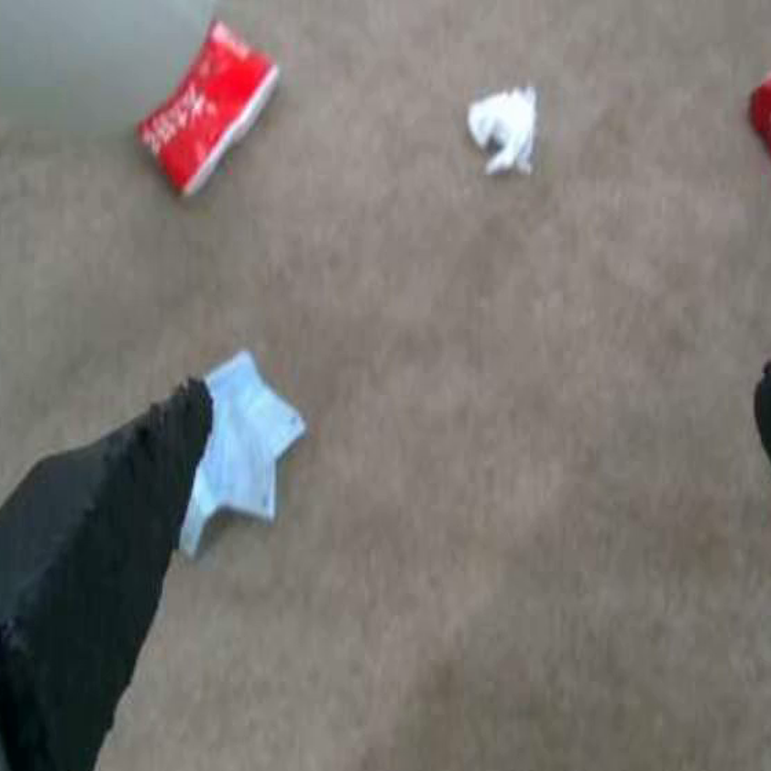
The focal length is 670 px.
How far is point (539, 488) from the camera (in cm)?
54.9
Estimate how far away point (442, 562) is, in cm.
50.5
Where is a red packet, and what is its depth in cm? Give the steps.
Pixel: (226, 87)
Edge pixels: (164, 168), (251, 50)
Span in pixels = √((251 - 164)² + (168 - 50)²) = 147 px
Real span ≈ 14.4 cm
Depth = focal length × real span / span in pixels = 670 × 14.4 / 147 = 65.6 cm
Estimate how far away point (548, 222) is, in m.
0.695
